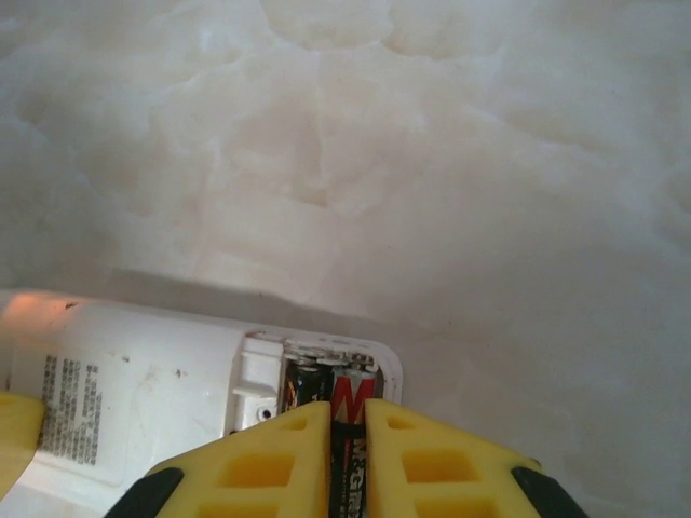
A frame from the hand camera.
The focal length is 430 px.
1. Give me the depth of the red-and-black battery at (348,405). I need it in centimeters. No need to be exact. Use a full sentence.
The depth of the red-and-black battery at (348,405) is 9 centimetres.
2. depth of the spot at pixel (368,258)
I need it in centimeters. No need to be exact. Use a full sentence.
The spot at pixel (368,258) has a depth from the camera of 11 centimetres.
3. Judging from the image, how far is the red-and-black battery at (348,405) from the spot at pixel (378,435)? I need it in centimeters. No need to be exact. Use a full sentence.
As the crow flies, the red-and-black battery at (348,405) to the spot at pixel (378,435) is 2 centimetres.
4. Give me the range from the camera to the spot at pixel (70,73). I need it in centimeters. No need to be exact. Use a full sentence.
The spot at pixel (70,73) sits 14 centimetres from the camera.
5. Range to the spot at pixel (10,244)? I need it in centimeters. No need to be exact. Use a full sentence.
The photo places the spot at pixel (10,244) at a depth of 14 centimetres.
